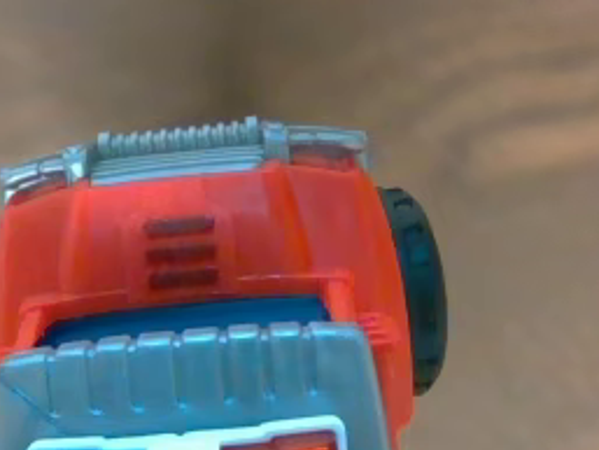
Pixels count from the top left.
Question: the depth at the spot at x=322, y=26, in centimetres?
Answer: 30.3

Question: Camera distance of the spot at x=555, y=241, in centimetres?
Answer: 30.7

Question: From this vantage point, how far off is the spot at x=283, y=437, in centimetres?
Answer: 7.8

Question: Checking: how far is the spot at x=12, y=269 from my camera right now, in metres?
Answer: 0.091

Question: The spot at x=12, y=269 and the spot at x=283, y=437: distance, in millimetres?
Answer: 40

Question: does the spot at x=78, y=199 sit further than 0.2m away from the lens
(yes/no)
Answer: no

